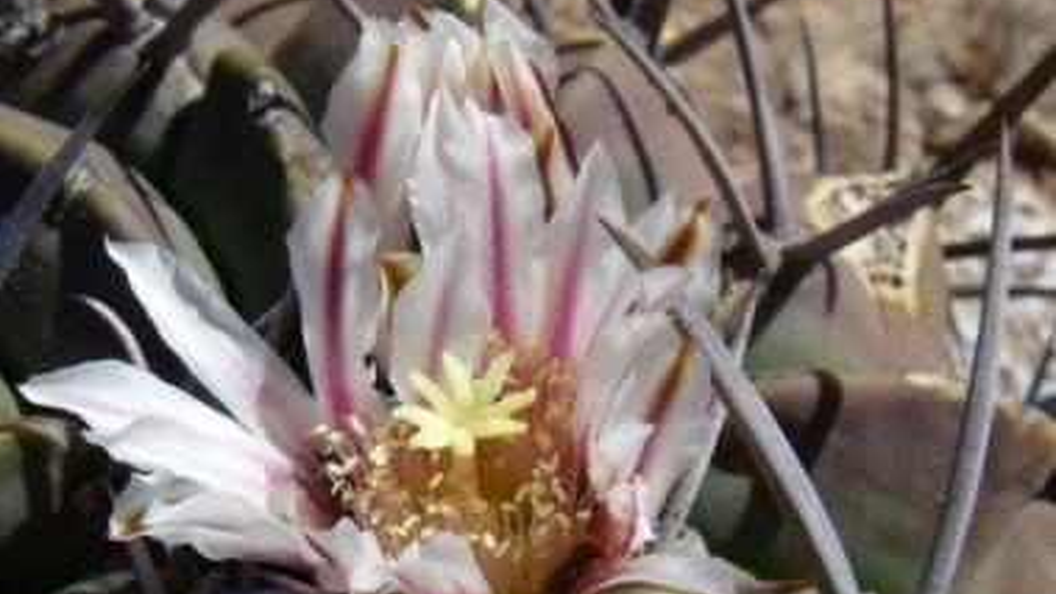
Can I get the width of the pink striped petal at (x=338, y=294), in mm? 4 millimeters
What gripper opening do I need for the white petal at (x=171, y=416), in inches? Around 0.2 inches across.
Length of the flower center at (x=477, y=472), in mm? Estimated 15 millimeters.
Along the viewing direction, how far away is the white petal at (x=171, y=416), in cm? About 15.2 centimeters from the camera.
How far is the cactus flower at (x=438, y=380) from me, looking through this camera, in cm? About 16.1 centimeters.
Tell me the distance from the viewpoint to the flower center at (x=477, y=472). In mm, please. It's about 166 millimeters away.
